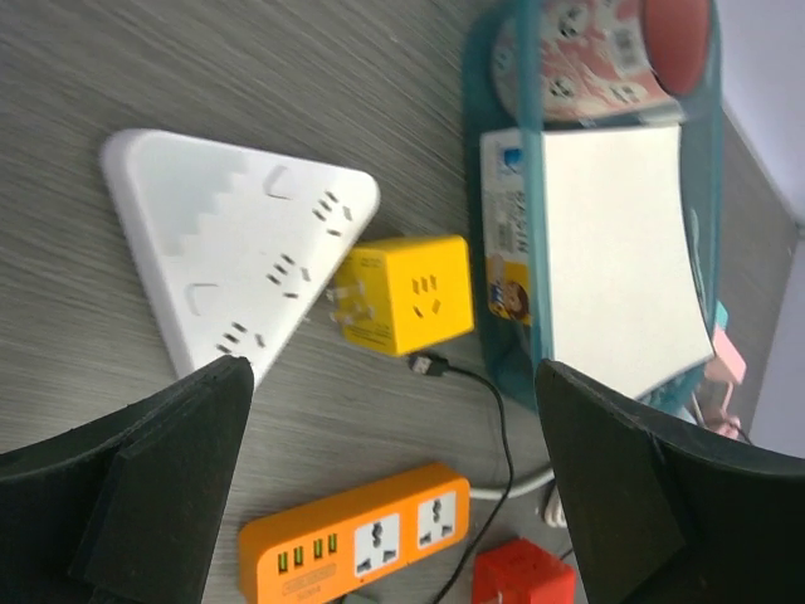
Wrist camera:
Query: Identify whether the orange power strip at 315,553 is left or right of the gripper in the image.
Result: Left.
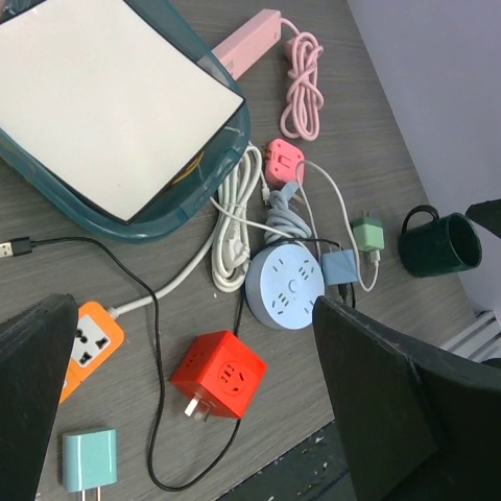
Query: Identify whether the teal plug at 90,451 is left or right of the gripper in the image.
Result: Left.
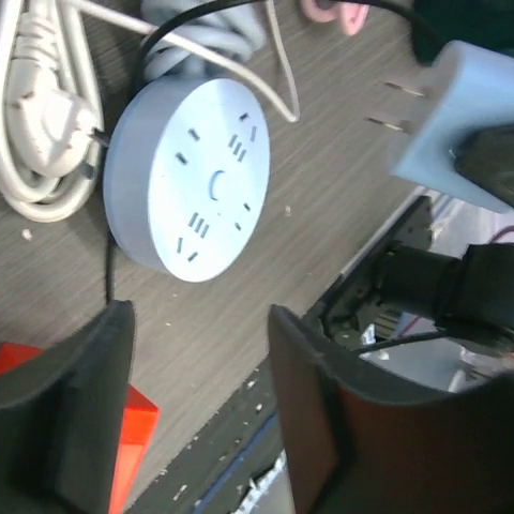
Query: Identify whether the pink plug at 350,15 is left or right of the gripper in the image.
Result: Right.
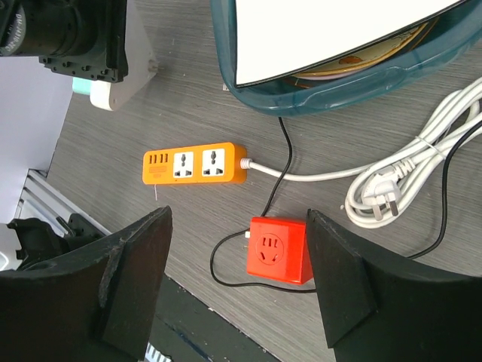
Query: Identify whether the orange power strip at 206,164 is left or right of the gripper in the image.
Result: Left.
